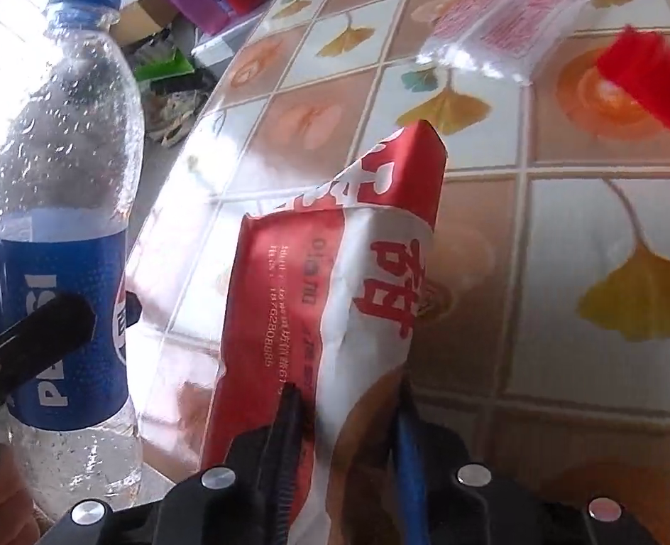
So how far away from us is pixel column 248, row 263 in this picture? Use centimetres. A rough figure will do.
15 cm.
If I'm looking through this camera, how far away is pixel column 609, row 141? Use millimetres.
158 mm.
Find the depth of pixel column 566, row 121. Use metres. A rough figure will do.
0.17 m.
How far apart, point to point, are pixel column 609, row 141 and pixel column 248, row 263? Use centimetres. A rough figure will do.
16 cm.
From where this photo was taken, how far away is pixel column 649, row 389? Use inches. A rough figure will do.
4 in.
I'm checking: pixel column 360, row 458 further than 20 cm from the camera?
No.
